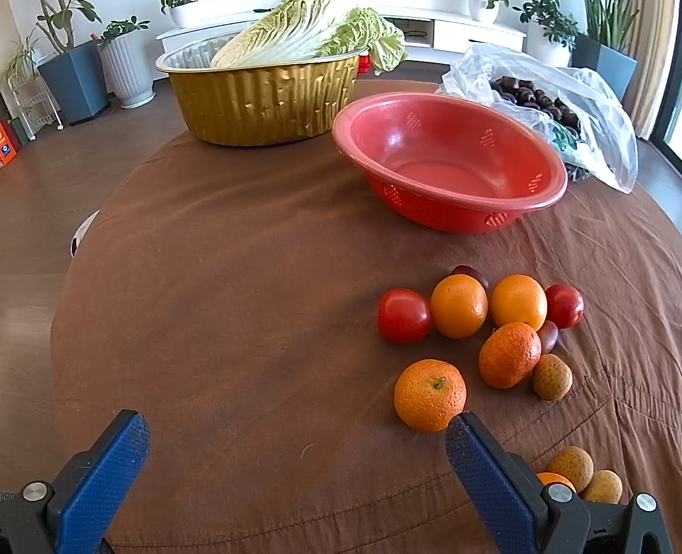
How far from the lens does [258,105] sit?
31.7cm

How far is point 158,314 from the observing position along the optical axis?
217 millimetres

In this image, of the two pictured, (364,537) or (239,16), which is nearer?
(364,537)

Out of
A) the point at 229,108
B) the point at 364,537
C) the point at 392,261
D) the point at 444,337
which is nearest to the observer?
the point at 364,537

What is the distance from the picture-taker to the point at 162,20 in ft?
5.138

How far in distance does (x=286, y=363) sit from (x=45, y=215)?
159.5cm

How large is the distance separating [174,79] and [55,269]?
1.035 m

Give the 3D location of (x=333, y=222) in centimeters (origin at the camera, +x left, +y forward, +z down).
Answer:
(0.5, 27.7, -4.2)

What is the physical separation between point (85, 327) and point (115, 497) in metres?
0.188

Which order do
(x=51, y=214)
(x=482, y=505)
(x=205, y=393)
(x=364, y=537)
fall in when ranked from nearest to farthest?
(x=482, y=505) < (x=364, y=537) < (x=205, y=393) < (x=51, y=214)

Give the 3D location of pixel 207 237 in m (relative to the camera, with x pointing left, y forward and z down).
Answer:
(0.103, 0.266, -0.032)

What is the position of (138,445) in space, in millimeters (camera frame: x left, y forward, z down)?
(62, 90, 51)

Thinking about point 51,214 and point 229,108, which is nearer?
point 229,108

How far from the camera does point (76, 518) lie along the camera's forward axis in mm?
49

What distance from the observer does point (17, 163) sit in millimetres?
1612

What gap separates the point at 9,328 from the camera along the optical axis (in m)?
0.787

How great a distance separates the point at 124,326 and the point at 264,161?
0.211 m

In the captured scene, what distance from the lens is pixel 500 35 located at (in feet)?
4.988

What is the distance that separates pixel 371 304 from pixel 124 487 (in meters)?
0.174

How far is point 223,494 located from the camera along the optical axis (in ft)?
0.477

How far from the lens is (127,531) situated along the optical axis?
0.410ft

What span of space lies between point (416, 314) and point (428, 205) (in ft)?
0.270

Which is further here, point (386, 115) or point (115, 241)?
point (386, 115)
